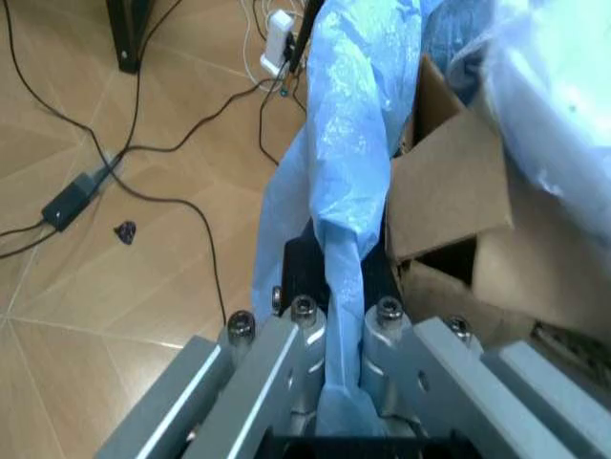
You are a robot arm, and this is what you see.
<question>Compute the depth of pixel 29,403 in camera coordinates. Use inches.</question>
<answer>Around 26.1 inches.</answer>
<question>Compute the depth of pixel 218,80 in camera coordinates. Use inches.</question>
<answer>Around 45.1 inches.</answer>
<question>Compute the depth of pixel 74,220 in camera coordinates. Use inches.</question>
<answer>Around 32.4 inches.</answer>
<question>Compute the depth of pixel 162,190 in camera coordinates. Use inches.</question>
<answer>Around 36.5 inches.</answer>
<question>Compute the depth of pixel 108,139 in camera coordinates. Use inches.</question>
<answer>Around 36.8 inches.</answer>
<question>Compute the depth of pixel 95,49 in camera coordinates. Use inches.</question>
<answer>Around 41.1 inches.</answer>
